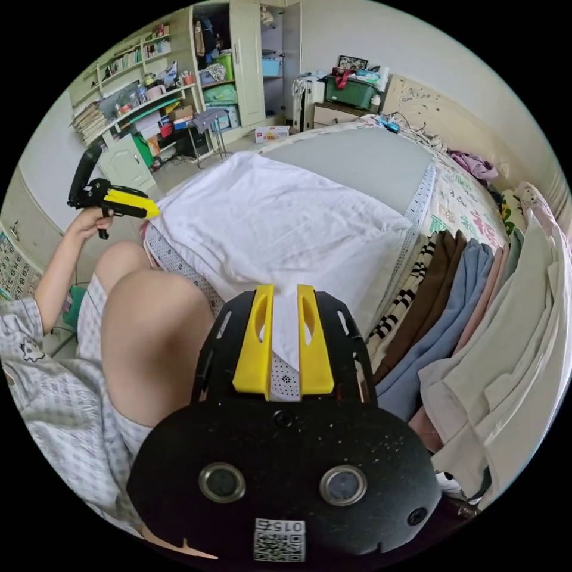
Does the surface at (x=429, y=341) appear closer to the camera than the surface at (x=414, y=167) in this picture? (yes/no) Yes.
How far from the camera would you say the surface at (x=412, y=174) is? 54.8 cm.
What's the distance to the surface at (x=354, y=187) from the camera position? 45.1 cm.
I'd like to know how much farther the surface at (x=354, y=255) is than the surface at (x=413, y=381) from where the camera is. 11.7 cm.
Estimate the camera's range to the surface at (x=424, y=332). 25.0 cm.
